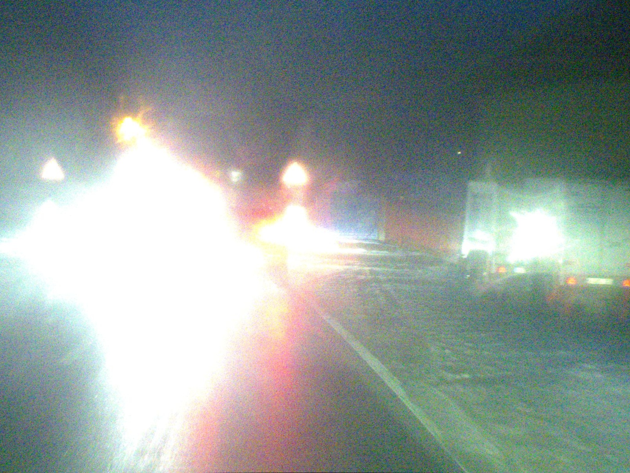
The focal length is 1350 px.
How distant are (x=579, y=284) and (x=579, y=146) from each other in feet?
22.9

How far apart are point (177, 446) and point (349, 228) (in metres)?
44.6

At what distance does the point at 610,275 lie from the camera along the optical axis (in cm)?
2589

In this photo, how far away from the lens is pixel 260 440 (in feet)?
29.7

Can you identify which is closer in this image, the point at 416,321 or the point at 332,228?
the point at 416,321

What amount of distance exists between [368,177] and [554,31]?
70.8 feet

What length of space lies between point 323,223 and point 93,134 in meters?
9.65

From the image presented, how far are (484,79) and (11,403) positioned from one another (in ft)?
95.2

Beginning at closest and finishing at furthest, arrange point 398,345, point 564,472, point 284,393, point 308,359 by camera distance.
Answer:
point 564,472
point 284,393
point 308,359
point 398,345

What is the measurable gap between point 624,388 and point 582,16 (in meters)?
19.9

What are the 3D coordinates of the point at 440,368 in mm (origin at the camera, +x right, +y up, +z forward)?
(1226, -1278, 13186)

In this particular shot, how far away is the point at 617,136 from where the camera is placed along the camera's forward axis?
2939cm

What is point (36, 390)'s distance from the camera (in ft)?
37.3

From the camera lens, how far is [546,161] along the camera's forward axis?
34.0 metres

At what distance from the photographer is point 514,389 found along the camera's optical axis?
11106 millimetres

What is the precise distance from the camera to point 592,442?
8560 mm

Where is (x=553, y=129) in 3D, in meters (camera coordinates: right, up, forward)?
(5.86, 2.61, 33.19)

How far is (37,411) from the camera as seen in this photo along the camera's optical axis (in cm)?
1045

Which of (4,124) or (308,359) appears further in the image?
(4,124)

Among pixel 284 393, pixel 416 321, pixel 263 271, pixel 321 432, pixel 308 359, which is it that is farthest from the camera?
pixel 263 271

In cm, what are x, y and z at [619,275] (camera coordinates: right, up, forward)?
(585, -74, 2589)

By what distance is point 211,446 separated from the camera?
886cm

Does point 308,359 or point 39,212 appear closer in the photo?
point 308,359
